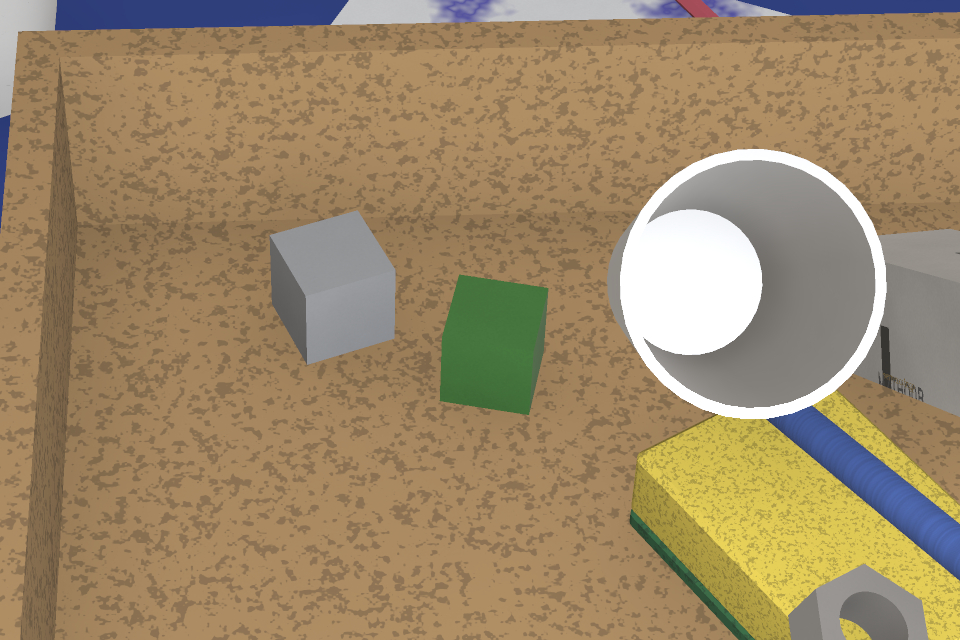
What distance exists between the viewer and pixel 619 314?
69.0 centimetres

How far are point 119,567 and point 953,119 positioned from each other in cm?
31.7

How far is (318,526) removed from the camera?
73.9 cm

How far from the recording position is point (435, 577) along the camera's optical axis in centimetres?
72.7

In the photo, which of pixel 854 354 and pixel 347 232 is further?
pixel 347 232

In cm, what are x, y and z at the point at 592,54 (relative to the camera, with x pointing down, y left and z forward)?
(-8.6, -3.6, 79.6)

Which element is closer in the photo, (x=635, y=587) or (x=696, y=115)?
(x=635, y=587)

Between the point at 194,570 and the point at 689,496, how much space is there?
147mm

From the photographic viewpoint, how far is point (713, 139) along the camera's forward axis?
0.83 meters

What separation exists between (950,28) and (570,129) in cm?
12.9

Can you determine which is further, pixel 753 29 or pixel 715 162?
pixel 753 29

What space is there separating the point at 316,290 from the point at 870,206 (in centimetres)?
20.6

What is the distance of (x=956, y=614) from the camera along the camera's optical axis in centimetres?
68.3

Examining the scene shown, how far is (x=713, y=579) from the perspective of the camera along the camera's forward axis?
0.71 m

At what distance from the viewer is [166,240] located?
0.83 m

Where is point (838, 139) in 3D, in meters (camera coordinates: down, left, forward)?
(-0.061, -0.121, 0.830)

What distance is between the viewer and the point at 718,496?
28.01 inches
